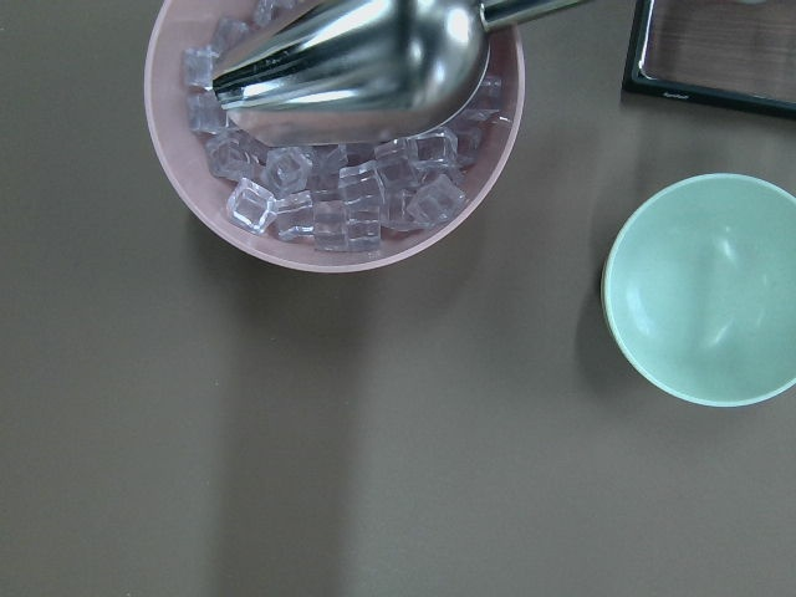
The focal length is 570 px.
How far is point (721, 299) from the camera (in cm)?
38.1
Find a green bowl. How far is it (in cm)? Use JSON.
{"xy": [700, 273], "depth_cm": 38.3}
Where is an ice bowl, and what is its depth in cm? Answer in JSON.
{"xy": [187, 21], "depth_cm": 32.1}
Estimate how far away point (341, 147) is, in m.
0.335
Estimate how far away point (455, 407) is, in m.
0.395
